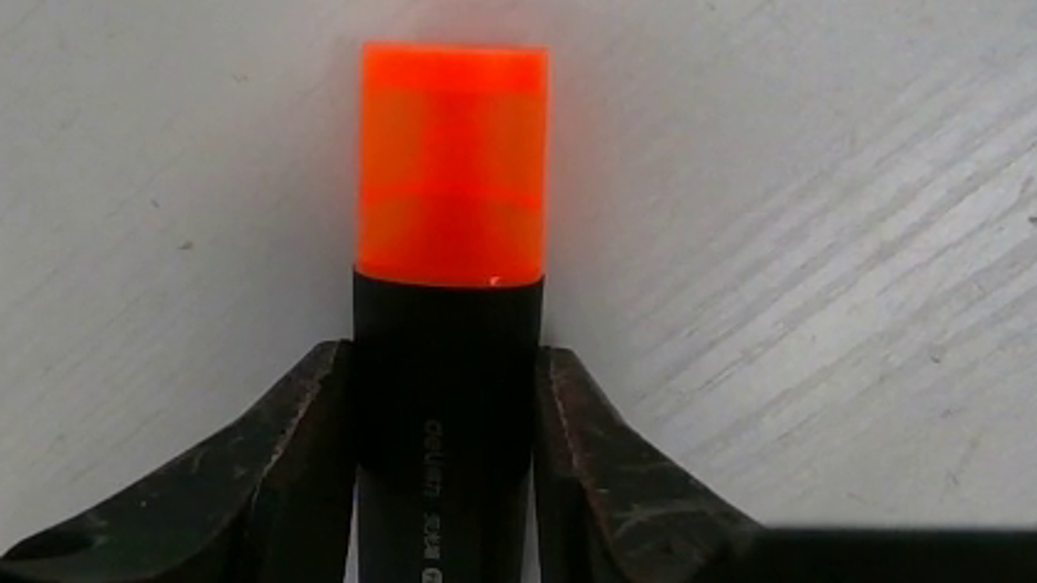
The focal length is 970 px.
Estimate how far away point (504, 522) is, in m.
0.14
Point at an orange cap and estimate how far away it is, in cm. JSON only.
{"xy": [453, 154], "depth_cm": 12.8}
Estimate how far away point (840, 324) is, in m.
0.15
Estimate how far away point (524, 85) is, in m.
0.13
